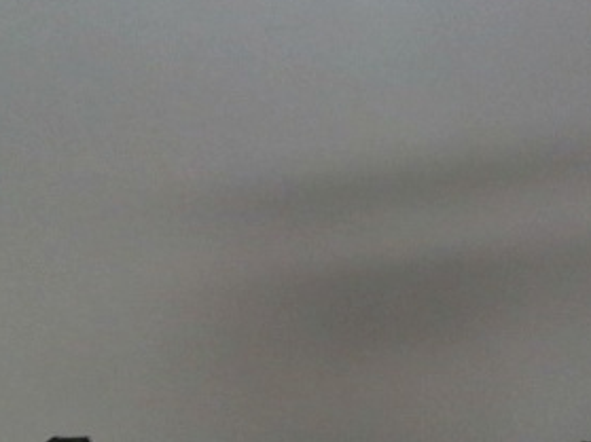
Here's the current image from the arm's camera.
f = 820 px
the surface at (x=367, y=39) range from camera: 545 mm
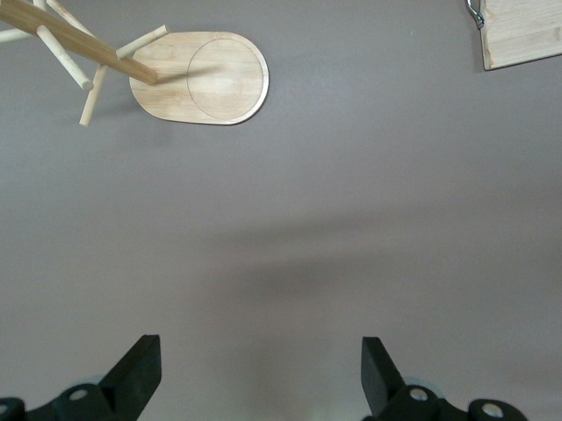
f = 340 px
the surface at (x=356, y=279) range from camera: 586 mm
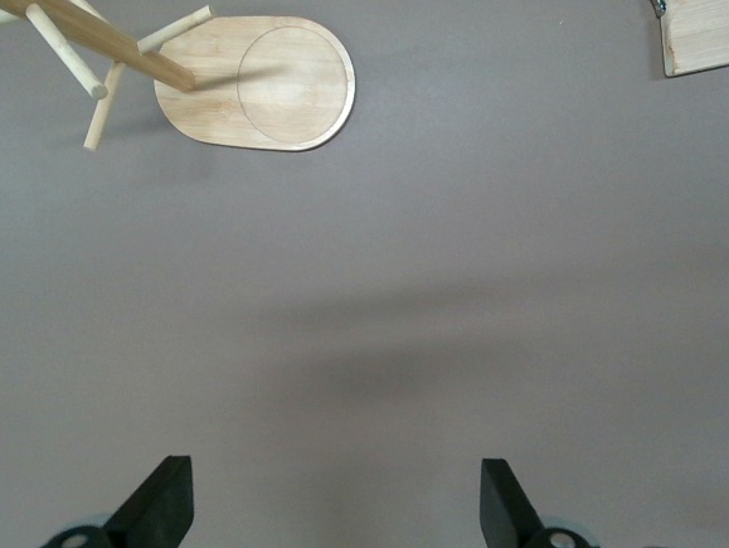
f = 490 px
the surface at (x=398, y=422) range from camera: 600 mm
